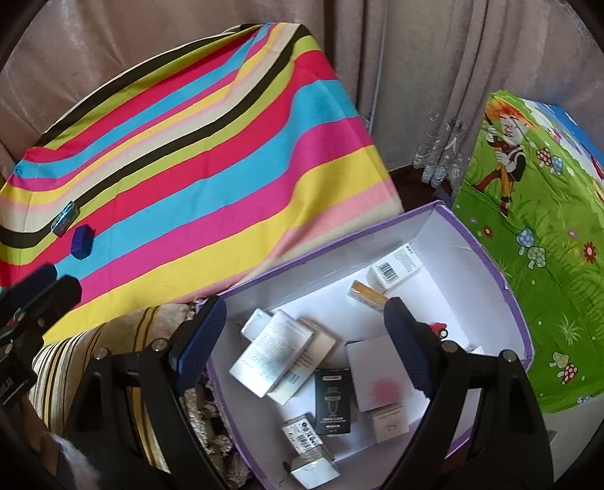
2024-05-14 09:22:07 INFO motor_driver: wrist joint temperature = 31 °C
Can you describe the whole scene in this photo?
Black gripper fingers reach over an open white box with a purple rim that holds several small cartons. A brightly striped cloth with two small objects on it lies on the left, and a green cloth with a cartoon figure and mushrooms is on the right. Greyish-brown curtains hang in the background.
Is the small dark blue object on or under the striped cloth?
On
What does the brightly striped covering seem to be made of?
It seems to be made of woven fabric.
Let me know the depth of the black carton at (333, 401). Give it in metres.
0.207
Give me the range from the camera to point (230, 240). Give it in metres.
0.239
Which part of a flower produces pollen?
The anther, part of the stamen
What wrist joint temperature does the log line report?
The log line reports a wrist joint temperature of 31 °C.
